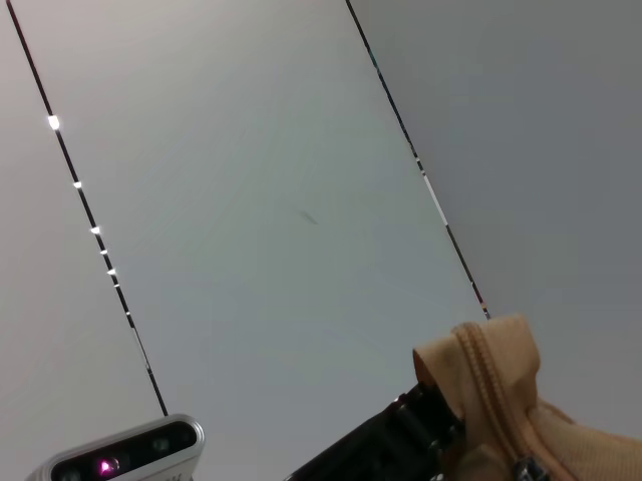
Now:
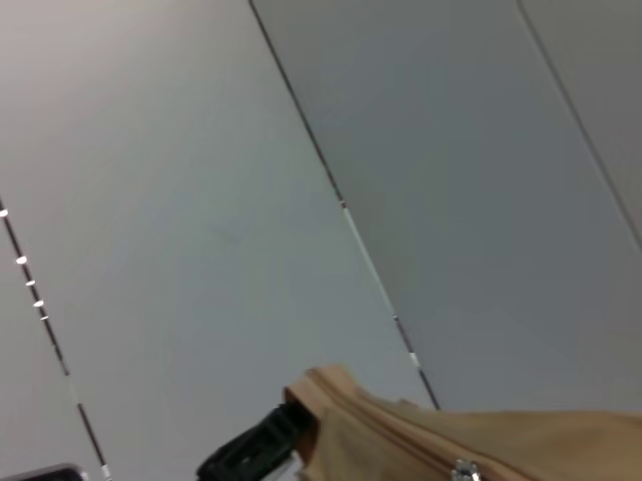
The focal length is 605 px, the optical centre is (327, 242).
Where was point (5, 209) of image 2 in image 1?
[79, 182]
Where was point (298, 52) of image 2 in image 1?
[384, 15]
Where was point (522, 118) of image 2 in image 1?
out of view
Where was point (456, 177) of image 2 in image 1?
[566, 154]
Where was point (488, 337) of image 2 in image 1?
[593, 335]
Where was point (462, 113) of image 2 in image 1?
[579, 80]
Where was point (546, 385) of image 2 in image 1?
out of view
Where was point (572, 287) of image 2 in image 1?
out of view
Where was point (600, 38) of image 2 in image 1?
out of view
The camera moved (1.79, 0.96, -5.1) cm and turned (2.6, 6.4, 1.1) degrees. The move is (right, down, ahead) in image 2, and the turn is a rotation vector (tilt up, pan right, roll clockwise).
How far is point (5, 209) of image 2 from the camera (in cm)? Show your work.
Match in image 1: (79, 182)
Lens distortion: small
Without the rotation = (79, 182) rotated by (-2.6, -6.4, -1.1) degrees = (-4, 213)
Shift in x = -4 − 5 = -9 px, too small to triangulate
Estimated depth ≈ 71.6 cm
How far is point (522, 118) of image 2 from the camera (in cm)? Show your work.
Match in image 1: out of view, so can't triangulate
Estimated depth ≈ 53.2 cm
